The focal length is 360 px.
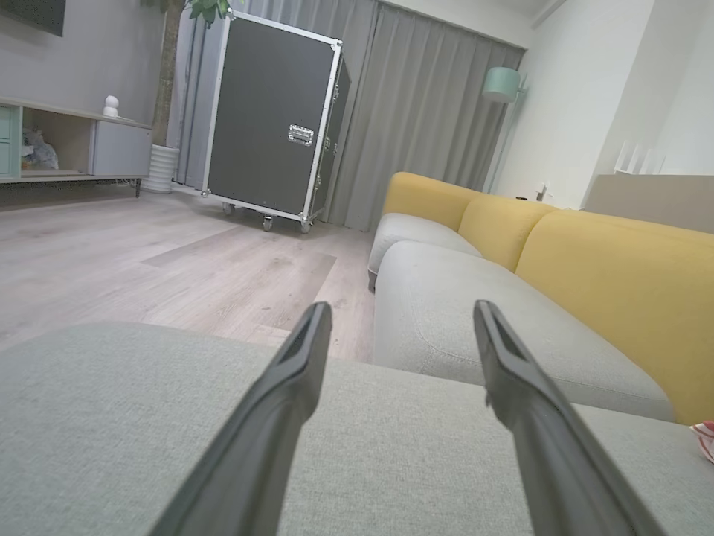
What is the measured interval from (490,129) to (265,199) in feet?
7.568

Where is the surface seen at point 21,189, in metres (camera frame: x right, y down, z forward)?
(-1.881, -0.440, 2.192)

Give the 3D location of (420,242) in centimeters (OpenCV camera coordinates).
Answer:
(29.2, -11.8, 165.6)

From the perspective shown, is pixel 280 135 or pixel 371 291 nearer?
pixel 371 291

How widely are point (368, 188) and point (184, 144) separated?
1.744 m

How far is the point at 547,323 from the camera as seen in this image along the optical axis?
810mm

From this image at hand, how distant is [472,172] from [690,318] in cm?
312.6

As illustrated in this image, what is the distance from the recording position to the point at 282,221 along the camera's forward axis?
3065 millimetres

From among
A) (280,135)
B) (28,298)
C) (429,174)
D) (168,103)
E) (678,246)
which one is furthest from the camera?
(429,174)

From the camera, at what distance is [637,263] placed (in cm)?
89.6

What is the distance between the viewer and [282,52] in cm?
237.0

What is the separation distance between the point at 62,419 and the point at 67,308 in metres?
1.054

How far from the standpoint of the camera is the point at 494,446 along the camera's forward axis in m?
0.318

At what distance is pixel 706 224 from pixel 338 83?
224.9cm

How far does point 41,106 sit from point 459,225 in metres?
2.498

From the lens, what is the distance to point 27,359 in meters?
0.341

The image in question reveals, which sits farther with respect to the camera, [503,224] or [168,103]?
[168,103]

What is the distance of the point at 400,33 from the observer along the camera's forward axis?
3.344 m

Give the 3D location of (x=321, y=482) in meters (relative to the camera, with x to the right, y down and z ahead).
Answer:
(-0.025, 0.149, 0.249)

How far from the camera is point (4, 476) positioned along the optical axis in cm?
21.8

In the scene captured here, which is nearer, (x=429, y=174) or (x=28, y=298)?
(x=28, y=298)

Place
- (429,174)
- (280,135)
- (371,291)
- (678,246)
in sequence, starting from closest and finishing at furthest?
(678,246), (371,291), (280,135), (429,174)

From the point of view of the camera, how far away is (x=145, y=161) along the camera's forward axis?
8.647ft
